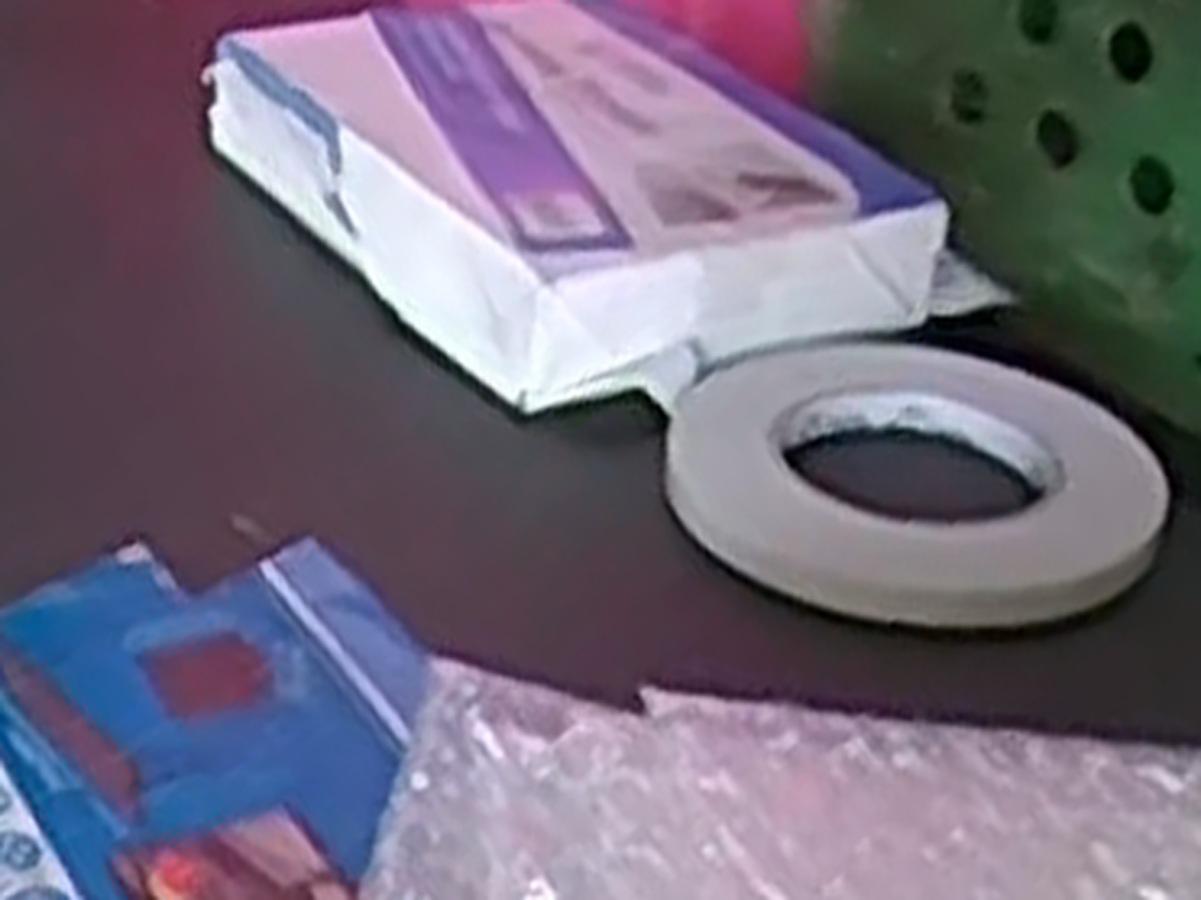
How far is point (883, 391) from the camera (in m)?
0.711
